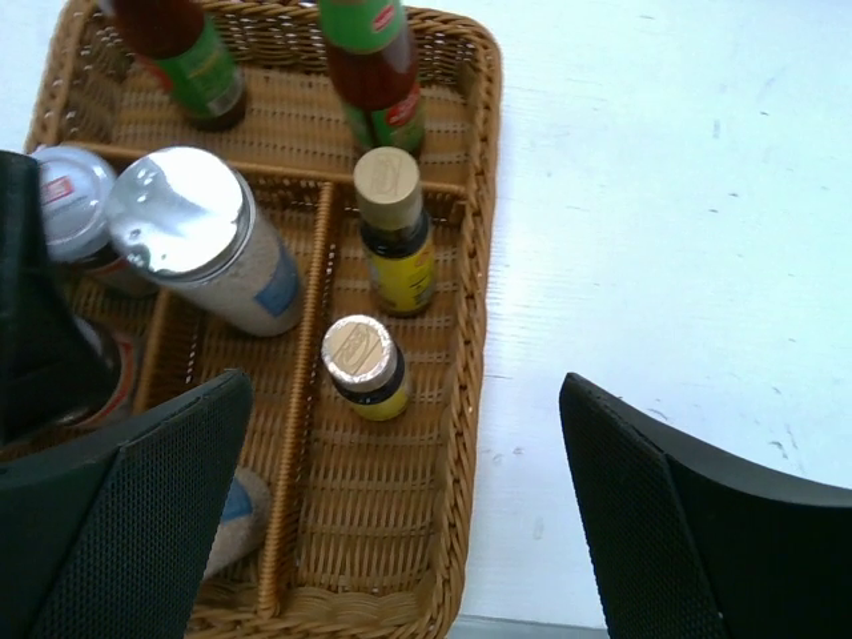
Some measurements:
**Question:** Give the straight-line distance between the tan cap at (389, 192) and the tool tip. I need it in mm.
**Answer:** 101 mm

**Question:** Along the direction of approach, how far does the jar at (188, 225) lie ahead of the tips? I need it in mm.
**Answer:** 86 mm

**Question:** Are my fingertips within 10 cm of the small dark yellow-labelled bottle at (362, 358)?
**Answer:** yes

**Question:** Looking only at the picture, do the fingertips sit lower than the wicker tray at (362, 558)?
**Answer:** no

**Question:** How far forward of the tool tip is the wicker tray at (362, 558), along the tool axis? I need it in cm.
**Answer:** 1.3 cm

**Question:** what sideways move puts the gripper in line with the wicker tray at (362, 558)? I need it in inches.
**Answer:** left 1.4 in

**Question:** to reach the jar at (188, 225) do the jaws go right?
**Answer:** no

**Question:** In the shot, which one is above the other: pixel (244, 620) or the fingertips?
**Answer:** the fingertips

